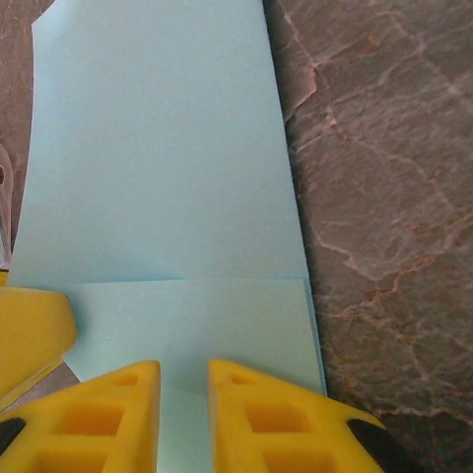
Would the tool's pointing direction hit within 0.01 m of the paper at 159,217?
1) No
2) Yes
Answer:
1
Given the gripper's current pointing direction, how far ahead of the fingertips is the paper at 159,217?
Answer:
2.6 cm
